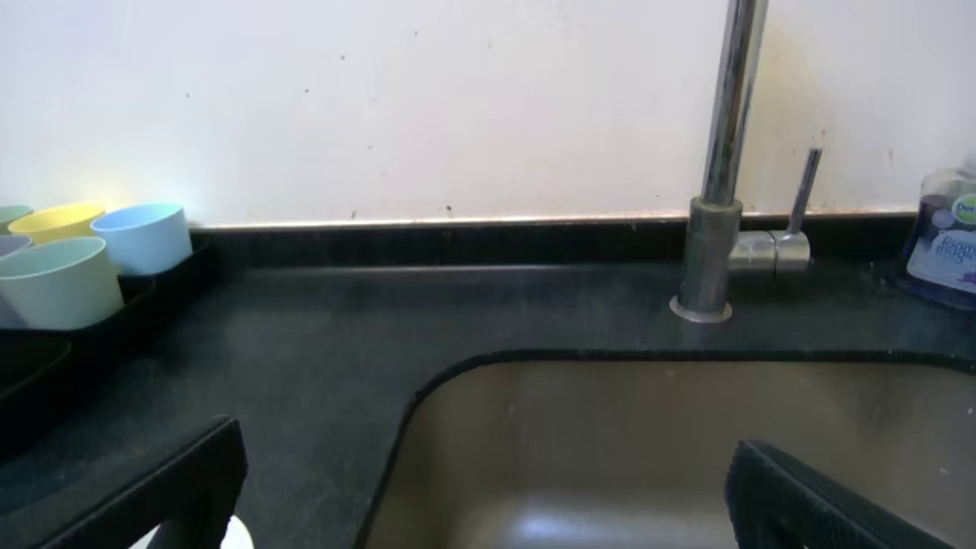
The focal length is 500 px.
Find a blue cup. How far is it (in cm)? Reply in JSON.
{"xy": [144, 229], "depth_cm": 44.9}
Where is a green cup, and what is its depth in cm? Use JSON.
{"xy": [58, 282], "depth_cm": 37.4}
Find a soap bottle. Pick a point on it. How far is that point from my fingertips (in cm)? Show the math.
Where the fingertips would meet: at (487, 456), depth ≈ 9.7 cm
Soap bottle: at (937, 269), depth ≈ 40.3 cm
Ahead = object depth - fingertip depth = 40.3 - 9.7 = 30.6 cm
Right of the fingertips ≈ 36.7 cm
Down from the fingertips ≈ -4.3 cm
Straight-line distance = √(ahead² + right² + down²) = √(30.6² + 36.7² + (-4.3)²) = 48.0 cm
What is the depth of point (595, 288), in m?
0.459
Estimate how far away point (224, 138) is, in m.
0.490
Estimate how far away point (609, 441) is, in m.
0.412
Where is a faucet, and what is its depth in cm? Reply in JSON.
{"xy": [723, 249], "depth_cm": 37.4}
